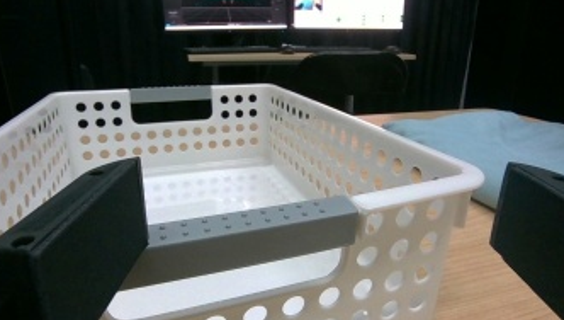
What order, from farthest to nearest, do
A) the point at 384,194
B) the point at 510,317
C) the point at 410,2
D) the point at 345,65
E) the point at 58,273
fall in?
the point at 410,2, the point at 345,65, the point at 510,317, the point at 384,194, the point at 58,273

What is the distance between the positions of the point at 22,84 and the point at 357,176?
1.351 metres

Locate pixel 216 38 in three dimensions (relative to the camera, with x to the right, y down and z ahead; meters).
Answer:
(-0.359, -0.667, 1.994)

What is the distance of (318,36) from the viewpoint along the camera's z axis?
2.074 metres

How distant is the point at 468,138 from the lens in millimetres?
390

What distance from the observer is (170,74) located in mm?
2119

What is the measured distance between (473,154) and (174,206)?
0.921ft

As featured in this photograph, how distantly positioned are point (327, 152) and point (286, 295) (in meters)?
0.153

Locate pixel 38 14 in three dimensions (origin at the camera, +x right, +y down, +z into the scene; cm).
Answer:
(-84.0, -50.1, 123.6)

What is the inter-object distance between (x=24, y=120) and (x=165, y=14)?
1.625 meters

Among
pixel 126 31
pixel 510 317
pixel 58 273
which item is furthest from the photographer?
pixel 126 31

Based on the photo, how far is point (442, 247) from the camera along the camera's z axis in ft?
0.523

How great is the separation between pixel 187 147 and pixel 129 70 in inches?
74.56

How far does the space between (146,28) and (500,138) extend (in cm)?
202.1

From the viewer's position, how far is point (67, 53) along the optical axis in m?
1.368

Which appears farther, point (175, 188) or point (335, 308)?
point (175, 188)

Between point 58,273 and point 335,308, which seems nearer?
point 58,273

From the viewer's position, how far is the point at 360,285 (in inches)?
6.49

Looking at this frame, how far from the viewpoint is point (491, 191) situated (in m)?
0.298

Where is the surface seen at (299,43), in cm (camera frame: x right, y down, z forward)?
(10.1, -65.8, 205.5)

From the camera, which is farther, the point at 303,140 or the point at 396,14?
the point at 396,14

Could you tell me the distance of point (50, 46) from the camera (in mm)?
1298

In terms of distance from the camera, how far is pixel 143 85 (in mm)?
2089
